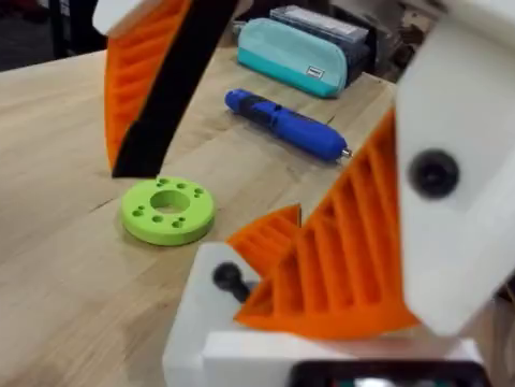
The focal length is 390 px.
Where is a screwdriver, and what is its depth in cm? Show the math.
Pixel: (284, 116)
Endpoints: (280, 139), (294, 112)
Size in the image = sqrt((294 - 280)**2 + (139 - 112)**2) = 30 px
Actual size ~ 4.3 cm
Depth = focal length * actual size / size in the image = 390 * 4.3 / 30 = 55.9 cm
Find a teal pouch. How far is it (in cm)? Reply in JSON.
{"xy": [292, 54], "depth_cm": 73.2}
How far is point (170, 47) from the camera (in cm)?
16.3
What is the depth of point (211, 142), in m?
0.524
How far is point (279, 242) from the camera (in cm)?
18.5
